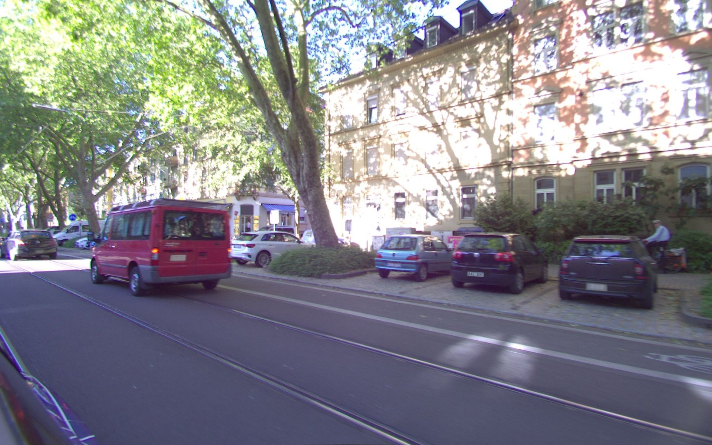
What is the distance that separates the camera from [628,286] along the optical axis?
7133 millimetres

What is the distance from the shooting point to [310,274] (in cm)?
1181

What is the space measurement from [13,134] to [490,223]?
3729 centimetres

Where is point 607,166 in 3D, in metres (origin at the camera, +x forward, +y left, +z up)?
(16.50, -11.44, 2.39)

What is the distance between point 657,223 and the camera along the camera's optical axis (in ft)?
40.8

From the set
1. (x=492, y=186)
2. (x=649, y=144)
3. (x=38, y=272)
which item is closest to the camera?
(x=38, y=272)

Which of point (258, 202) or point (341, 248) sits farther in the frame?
point (258, 202)

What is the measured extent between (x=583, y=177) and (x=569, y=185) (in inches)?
37.3

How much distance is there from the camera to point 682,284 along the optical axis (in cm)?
971

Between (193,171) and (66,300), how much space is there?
39705mm

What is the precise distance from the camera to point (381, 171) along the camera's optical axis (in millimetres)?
25720

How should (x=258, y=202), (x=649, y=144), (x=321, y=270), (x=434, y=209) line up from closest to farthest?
(x=321, y=270), (x=649, y=144), (x=434, y=209), (x=258, y=202)

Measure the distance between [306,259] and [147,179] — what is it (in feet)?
167

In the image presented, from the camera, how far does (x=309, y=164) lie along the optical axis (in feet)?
42.5

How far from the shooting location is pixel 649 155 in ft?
50.8

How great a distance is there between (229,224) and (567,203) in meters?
13.7

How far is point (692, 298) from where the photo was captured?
23.7ft

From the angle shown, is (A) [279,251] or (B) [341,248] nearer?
(B) [341,248]

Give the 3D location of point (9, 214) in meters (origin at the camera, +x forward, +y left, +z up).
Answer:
(78.65, 72.45, 1.29)

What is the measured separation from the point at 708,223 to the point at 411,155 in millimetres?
14513

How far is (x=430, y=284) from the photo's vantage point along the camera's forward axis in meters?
10.4

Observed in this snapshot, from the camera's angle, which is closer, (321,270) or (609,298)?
(609,298)

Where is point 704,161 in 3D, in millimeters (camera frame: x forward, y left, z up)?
(14546, -13927, 2298)
